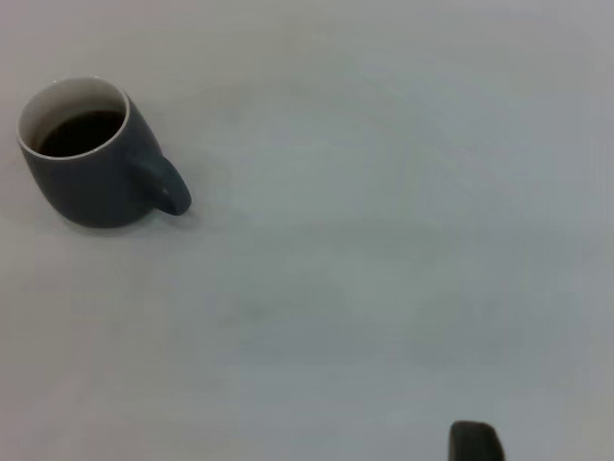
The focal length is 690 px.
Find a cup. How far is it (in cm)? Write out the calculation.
Pixel: (95, 182)
Edges: (43, 195), (149, 128)
Span in the image = sqrt((149 - 43)^2 + (195 - 128)^2) = 125 px
Real span ≈ 9.7 cm
Distance from the camera = focal length * real span / span in the image = 690 * 9.7 / 125 = 53.5 cm
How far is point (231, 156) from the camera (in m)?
0.60
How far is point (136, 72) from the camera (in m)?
0.66
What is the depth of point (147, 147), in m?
0.53
